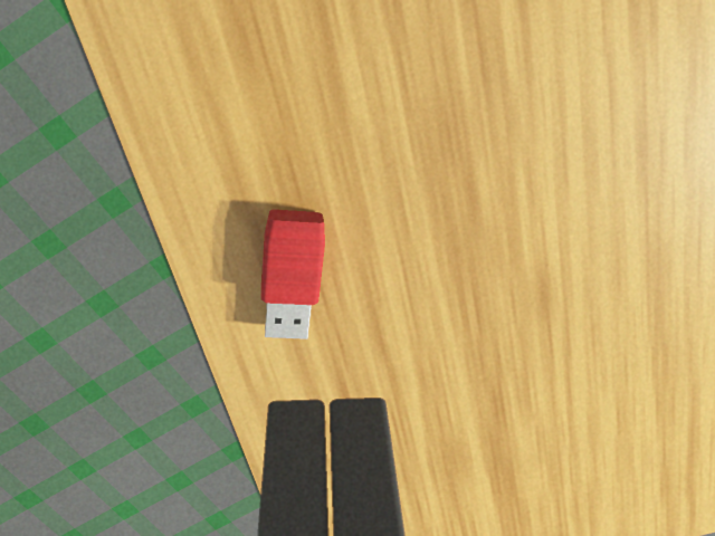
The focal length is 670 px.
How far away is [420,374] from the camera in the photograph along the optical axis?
204 mm

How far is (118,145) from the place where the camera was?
0.16m

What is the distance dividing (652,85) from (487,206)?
0.164ft

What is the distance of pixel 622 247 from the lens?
0.19m

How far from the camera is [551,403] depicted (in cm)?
21.6

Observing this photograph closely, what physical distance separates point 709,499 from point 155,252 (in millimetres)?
211

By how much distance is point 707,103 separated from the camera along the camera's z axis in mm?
177

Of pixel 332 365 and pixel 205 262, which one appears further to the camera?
pixel 332 365

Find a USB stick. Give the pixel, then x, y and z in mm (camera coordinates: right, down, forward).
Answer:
(292, 270), at (-17, 1, 173)

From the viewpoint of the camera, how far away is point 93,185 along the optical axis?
6.52 inches

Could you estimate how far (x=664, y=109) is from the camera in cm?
17.6

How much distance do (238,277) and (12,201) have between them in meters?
0.06

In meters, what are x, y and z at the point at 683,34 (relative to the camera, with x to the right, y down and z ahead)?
(0.080, -0.057, 0.168)

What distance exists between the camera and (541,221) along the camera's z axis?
186 millimetres

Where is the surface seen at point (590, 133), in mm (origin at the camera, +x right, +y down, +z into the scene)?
(60, -35, 177)

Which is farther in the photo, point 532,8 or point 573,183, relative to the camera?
point 573,183

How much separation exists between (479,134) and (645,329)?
0.09m
